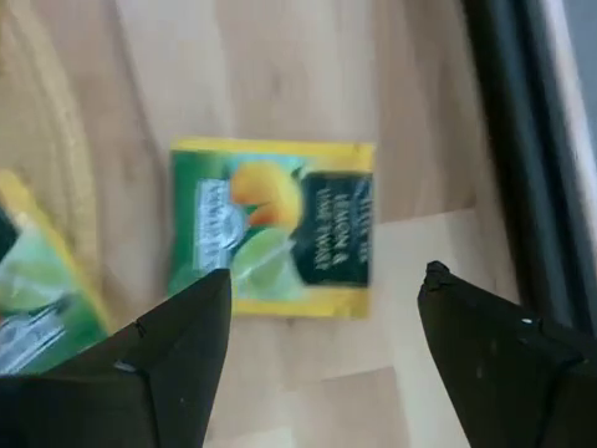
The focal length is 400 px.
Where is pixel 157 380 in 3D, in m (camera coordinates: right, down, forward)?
(-0.021, 0.024, 0.061)

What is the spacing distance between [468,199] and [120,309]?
13.9 centimetres

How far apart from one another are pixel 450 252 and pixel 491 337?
8.7cm

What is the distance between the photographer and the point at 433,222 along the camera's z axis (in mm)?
158

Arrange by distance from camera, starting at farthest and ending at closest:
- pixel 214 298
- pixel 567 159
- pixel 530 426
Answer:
pixel 567 159 → pixel 214 298 → pixel 530 426

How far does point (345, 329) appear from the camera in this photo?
0.508ft

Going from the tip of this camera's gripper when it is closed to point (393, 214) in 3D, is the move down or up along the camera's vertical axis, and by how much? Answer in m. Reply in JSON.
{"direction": "up", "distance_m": 0.021}

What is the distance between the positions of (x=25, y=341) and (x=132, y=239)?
49mm

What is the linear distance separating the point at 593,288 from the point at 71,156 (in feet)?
0.644

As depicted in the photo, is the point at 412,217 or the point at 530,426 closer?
the point at 530,426

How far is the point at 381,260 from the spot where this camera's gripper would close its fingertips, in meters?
0.052

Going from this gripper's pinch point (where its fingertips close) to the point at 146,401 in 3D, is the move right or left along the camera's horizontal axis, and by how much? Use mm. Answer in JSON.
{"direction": "left", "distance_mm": 32}

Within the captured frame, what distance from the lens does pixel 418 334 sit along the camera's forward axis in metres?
0.156

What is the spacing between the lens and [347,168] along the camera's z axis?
15.4cm

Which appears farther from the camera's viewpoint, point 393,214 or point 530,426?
point 393,214

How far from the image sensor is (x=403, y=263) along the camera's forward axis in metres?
0.157

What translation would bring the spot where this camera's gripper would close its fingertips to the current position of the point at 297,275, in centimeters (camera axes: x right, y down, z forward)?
(-1.0, 0.2, 4.2)

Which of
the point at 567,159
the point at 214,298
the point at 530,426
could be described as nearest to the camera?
the point at 530,426

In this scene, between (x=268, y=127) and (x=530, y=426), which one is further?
(x=268, y=127)

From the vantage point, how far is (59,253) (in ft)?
0.471

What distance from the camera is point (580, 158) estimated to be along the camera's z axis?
0.475ft

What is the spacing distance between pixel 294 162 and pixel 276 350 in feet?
0.234

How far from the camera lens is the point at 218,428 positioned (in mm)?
152

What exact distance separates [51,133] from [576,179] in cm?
19.3

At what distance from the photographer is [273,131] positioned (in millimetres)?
156

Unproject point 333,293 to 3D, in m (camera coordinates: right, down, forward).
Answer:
(0.013, 0.026, 0.151)

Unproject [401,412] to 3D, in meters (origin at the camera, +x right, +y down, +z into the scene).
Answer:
(0.039, 0.072, 0.155)
